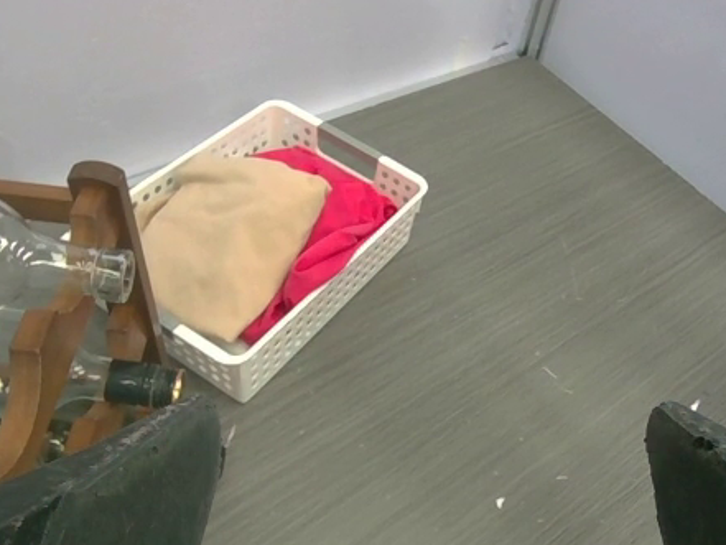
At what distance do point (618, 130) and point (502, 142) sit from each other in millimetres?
178

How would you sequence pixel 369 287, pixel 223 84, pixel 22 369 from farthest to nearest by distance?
pixel 223 84
pixel 369 287
pixel 22 369

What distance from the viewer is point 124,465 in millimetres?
108

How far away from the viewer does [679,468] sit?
0.388 feet

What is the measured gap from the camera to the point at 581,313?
2.461 ft

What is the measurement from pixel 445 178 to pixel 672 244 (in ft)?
0.945

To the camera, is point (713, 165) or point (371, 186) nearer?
point (371, 186)

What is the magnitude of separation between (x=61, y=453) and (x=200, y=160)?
0.340m

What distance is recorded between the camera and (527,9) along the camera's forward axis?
41.49 inches

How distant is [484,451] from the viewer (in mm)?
632

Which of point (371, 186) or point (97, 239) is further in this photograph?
point (371, 186)

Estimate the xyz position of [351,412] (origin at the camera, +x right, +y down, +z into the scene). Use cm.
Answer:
(-0.9, 12.9, 65.1)

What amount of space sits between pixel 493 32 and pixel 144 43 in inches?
20.25

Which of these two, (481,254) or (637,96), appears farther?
(637,96)

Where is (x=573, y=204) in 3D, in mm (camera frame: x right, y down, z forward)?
(262, -83, 864)

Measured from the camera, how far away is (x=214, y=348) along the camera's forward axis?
0.585 m

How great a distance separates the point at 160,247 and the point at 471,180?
0.392 meters

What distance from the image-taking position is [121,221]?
45.7cm

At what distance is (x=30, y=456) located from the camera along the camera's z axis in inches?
14.23

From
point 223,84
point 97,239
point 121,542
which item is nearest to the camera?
point 121,542

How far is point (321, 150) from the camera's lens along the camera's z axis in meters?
0.798

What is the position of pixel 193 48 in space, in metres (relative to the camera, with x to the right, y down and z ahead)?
(-0.174, -0.233, 0.785)

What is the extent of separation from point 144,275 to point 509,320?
37.9 centimetres
